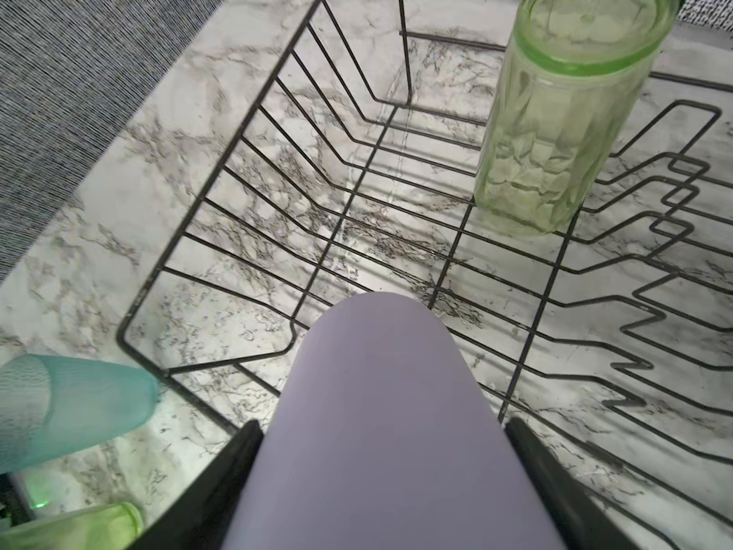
Q: Given the spot at (x=495, y=84) and the spot at (x=686, y=165), return the one farther from the camera.
A: spot at (x=495, y=84)
Q: How far back from the lens is the spot at (x=465, y=380)? Give it in millimeters.
A: 94
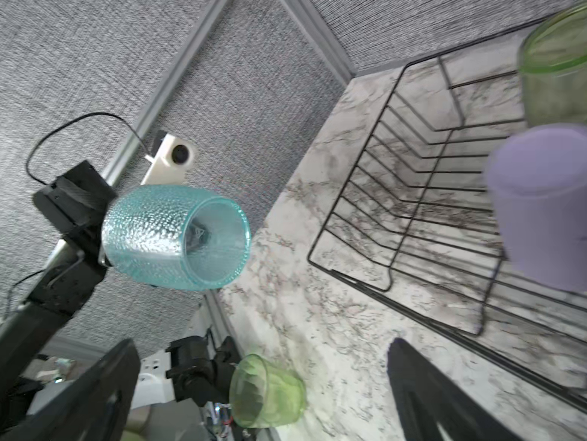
Q: Given the spot at (x=445, y=402) and the spot at (x=357, y=244), return the one farther from the camera.
A: spot at (x=357, y=244)
Q: How far back from the lens is the spot at (x=71, y=413)? Give it in millimeters.
A: 58
